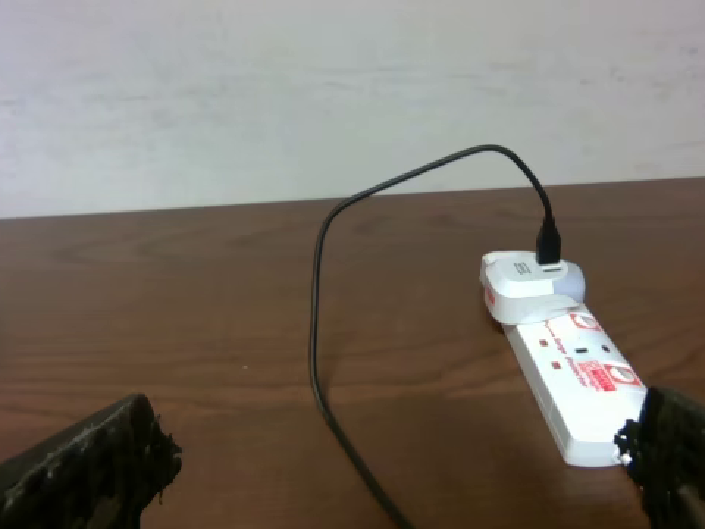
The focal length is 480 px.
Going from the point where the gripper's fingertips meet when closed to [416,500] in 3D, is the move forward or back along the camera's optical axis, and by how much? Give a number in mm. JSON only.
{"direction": "forward", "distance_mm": 164}

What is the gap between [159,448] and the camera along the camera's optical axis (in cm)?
9.5

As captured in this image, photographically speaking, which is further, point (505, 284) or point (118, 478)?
point (505, 284)

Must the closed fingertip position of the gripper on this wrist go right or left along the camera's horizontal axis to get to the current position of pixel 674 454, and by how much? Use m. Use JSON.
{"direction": "right", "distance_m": 0.050}

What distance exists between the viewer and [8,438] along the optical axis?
33.0cm

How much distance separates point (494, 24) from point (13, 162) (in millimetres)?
591

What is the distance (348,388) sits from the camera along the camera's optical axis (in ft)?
1.10

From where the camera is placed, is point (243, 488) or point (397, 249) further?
point (397, 249)

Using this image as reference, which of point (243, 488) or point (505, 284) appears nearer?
point (243, 488)

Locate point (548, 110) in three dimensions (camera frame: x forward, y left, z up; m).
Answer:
(0.569, -0.242, 0.190)

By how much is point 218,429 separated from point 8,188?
0.50 meters

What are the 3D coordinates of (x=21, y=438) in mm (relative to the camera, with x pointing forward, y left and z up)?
(328, 217, -114)

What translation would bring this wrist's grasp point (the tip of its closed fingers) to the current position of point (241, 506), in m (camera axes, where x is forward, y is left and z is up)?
(0.173, 0.068, -0.099)

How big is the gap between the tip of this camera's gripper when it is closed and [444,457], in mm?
208

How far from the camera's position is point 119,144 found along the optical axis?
592mm

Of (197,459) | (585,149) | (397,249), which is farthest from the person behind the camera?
(585,149)

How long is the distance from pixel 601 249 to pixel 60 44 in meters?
0.62

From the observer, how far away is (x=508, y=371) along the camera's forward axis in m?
0.34

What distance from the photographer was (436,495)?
26.0cm

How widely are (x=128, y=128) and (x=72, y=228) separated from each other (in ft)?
0.48

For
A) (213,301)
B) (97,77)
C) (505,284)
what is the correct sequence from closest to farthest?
(505,284), (213,301), (97,77)

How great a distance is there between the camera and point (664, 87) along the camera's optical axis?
0.55 m

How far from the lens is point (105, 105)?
1.864 feet

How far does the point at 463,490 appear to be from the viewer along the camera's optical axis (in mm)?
261

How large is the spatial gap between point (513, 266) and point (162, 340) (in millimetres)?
288

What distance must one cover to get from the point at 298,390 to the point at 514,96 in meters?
0.43

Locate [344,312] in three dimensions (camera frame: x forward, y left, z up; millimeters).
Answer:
(412, 6, -41)
